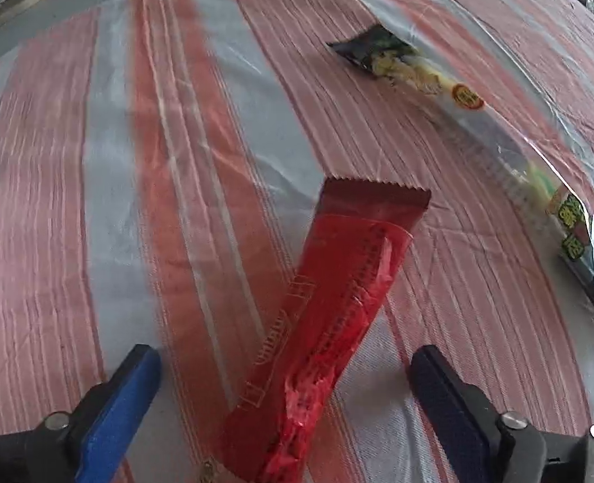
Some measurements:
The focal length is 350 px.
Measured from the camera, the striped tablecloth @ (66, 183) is 13.8 cm away.
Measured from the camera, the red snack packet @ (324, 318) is 9.4 cm away.
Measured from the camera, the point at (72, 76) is 17.1 cm away.
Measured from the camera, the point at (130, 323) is 11.5 cm away.
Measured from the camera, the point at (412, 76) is 15.5 cm away.
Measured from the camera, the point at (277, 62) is 17.2 cm away.
